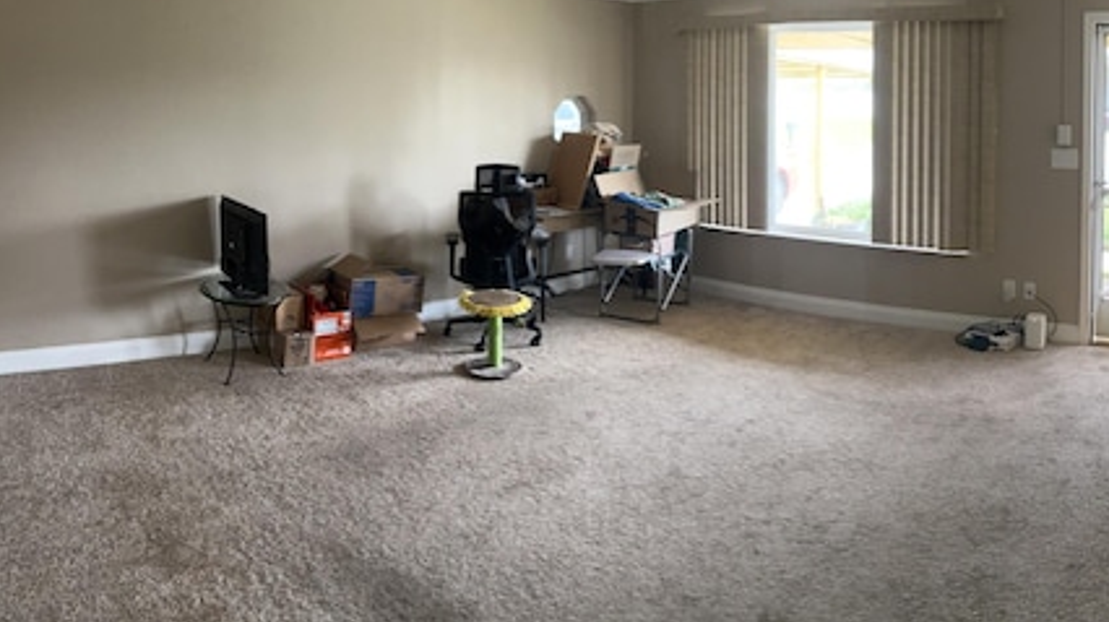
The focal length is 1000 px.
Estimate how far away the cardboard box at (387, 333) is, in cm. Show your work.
Edges: (354, 335), (422, 327)
Real span: about 40.3 cm
Span in pixels = sqrt((422 - 354)^2 + (335 - 327)^2) = 68 px
Depth = focal length * real span / span in pixels = 1000 * 40.3 / 68 = 592.6 cm
